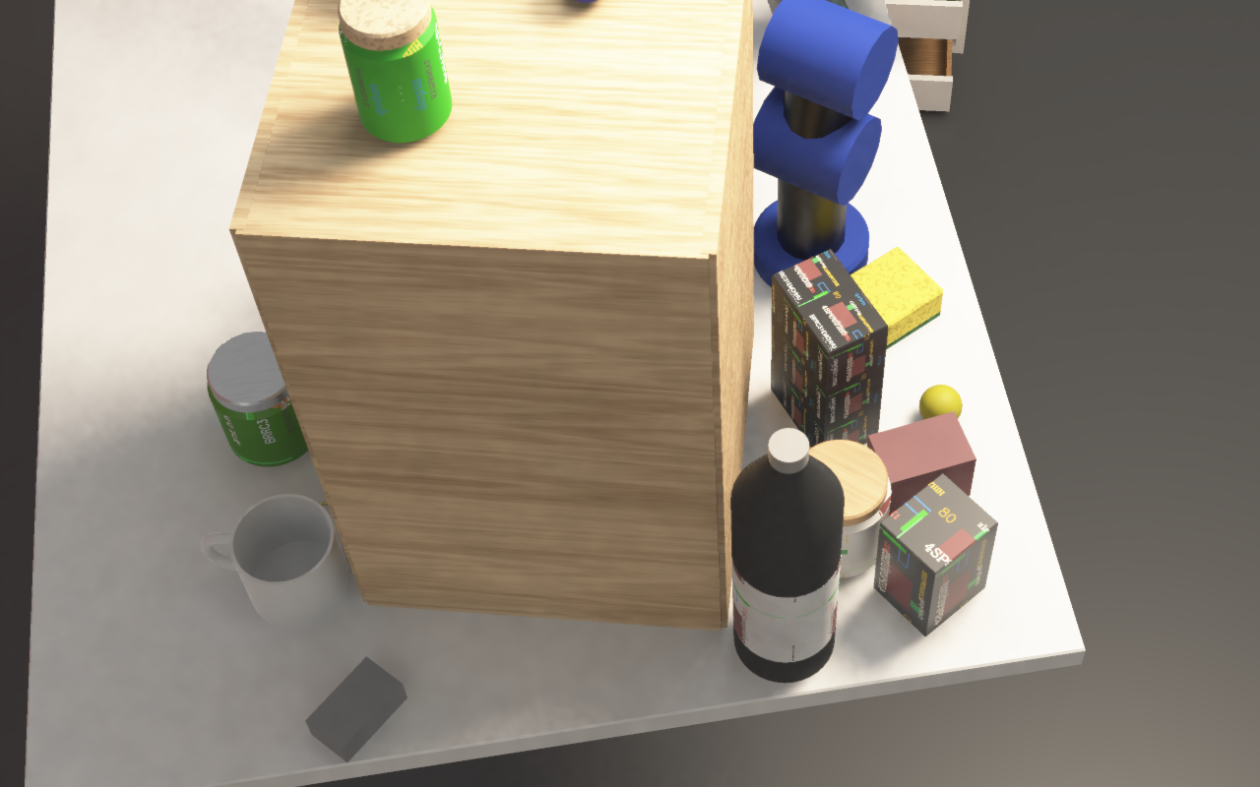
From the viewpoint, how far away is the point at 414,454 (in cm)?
149.0

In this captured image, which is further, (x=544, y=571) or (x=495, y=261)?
(x=544, y=571)

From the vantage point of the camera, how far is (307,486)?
1.79 meters

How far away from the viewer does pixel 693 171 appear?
4.227ft

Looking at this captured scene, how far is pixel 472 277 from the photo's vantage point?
1292 mm

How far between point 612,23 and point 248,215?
295 millimetres

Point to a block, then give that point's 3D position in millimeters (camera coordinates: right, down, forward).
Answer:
[356,709], at (-231, 268, 1627)

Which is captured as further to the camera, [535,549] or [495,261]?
[535,549]

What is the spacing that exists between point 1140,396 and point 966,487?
127.2cm

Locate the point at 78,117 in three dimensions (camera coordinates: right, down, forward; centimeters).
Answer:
(-59.4, -29.7, 206.9)

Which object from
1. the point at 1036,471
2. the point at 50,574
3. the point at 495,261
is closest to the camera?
the point at 495,261

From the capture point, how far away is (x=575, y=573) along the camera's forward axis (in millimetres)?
1623

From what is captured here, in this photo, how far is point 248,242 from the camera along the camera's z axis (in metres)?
1.29

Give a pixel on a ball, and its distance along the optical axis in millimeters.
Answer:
(940, 401), 1758 millimeters

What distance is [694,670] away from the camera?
166.2 centimetres

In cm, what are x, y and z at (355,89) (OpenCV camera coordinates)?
(-18.3, -20.4, 128.5)

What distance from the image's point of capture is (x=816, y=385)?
168.9cm

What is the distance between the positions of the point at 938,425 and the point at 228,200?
2.556 feet

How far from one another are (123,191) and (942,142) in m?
1.61
